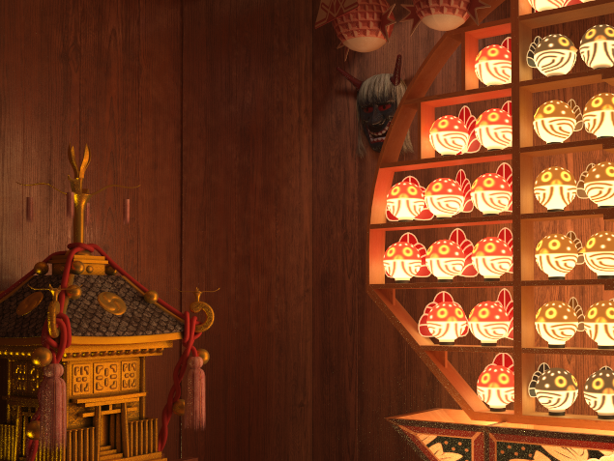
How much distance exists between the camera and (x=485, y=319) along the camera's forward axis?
280 cm

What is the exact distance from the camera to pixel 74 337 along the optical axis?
8.08 ft

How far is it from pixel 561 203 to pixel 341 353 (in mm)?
1586

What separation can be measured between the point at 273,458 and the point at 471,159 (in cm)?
172

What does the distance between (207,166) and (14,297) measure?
1.14 meters

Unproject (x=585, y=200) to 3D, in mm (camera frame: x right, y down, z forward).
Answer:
(1088, -121, 3257)

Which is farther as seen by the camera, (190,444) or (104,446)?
(190,444)

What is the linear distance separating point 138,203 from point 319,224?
1.03m

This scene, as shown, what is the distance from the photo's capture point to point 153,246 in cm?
340

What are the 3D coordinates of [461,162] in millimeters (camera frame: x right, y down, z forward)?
(544, -240, 2986)

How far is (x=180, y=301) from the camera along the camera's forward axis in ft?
11.4

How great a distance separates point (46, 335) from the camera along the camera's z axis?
2.38 meters

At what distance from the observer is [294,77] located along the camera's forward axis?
4.10 m

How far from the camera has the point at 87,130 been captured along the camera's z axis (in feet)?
10.5

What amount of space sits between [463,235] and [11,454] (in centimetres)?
162

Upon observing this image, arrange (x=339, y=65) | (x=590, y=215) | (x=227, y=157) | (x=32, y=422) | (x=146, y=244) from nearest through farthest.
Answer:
(x=32, y=422), (x=590, y=215), (x=146, y=244), (x=227, y=157), (x=339, y=65)

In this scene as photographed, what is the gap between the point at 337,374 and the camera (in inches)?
157

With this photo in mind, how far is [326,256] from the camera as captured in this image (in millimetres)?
4075

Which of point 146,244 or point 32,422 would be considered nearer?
point 32,422

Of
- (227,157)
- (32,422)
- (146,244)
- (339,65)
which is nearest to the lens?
(32,422)

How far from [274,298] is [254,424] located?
0.57m

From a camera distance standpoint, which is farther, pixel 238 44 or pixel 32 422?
pixel 238 44

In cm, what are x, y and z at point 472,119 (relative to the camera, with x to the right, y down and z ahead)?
(59, -40, 302)
